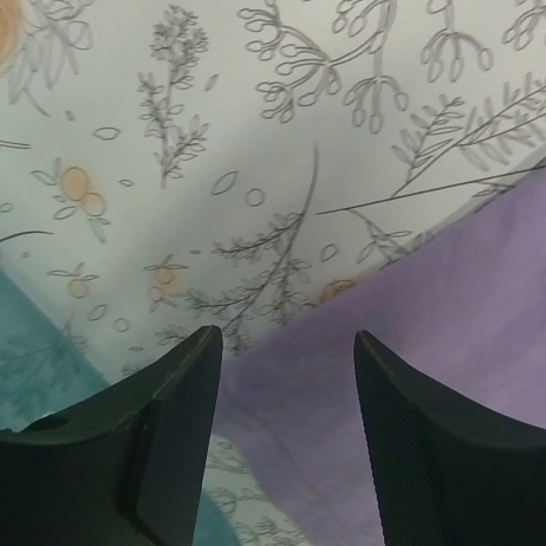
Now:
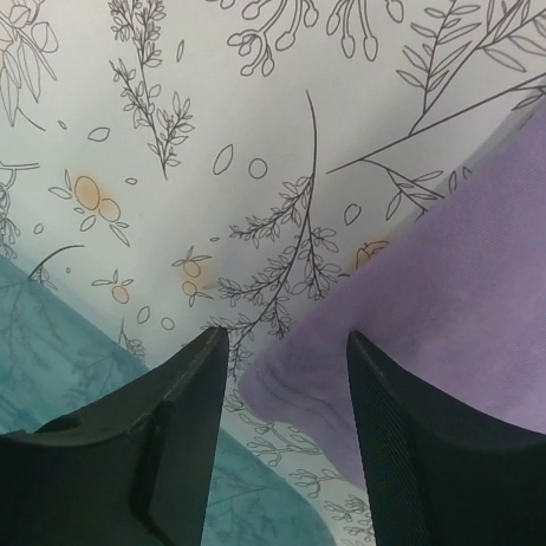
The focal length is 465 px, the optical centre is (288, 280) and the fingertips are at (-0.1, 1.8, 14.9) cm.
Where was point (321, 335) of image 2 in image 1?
[277, 356]
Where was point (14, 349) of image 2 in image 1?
out of view
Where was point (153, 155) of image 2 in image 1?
[156, 164]
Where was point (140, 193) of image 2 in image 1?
[131, 195]
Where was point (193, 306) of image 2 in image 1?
[154, 312]
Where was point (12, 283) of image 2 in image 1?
out of view
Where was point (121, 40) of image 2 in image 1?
[156, 58]
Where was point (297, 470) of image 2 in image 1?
[216, 489]
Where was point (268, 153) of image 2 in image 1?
[268, 186]
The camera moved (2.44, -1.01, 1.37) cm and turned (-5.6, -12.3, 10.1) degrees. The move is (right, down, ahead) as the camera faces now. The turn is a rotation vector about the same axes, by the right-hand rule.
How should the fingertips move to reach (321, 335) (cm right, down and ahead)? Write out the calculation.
Same point in image 1: (277, 356)
Lens distortion: small
Corrected for the turn = (277, 356) rotated by (5.6, 12.3, -10.1) degrees = (387, 303)
Disparity in x = 387 - 321 = 66 px
Pixels from centre = 387 - 288 = 99 px
Depth = (focal length * move right - pixels from centre * move ahead) / disparity = (465 * 2.44 - 99 * 1.37) / 66 = (1134.6 - 135.63) / 66 = 998.97 / 66 = 15.1 cm
Right of the camera = (x - centre x) * depth / focal length = (321 - 288) * 15.1 / 465 = 1.1 cm
Down from the camera = (y - centre y) * depth / focal length = (335 - 280) * 15.1 / 465 = 1.8 cm
From the fingertips = (right, down, depth) - fingertips = (1.1, 1.8, 15.1) - (-0.1, 1.8, 14.9) = (1.2, 0.0, 0.2) cm
Would closing now pinch that exact spot? yes
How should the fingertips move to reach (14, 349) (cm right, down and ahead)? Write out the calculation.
Same point in image 1: out of view, so can't triangulate
Depth by eye ≈ 23.6 cm
Right of the camera ≈ -14.1 cm
Down from the camera ≈ 3.5 cm
From the fingertips = (right, down, depth) - fingertips = (-14.1, 3.5, 23.6) - (-0.1, 1.8, 14.9) = (-14.0, 1.7, 8.7) cm
Would closing now pinch that exact spot? no
